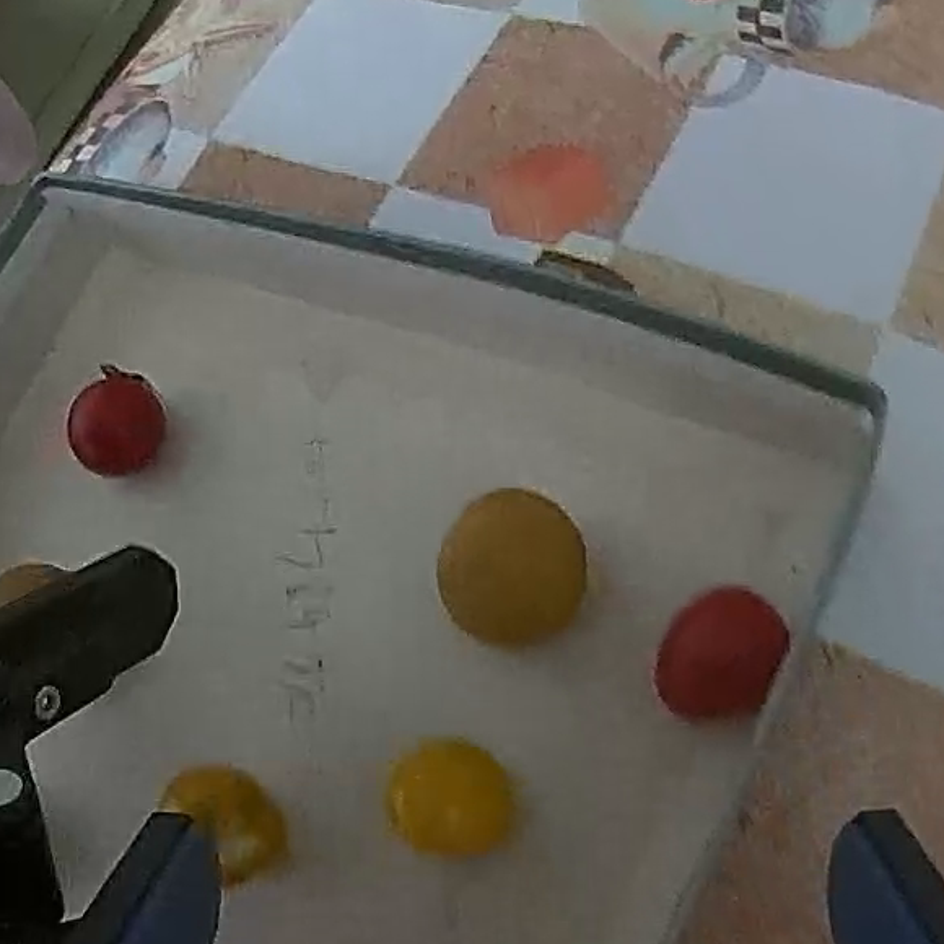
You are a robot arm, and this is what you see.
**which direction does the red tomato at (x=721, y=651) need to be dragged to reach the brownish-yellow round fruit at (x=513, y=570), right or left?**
Left.

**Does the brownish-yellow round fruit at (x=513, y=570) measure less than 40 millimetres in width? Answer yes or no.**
Yes.

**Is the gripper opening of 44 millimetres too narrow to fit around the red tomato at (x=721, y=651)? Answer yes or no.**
No.

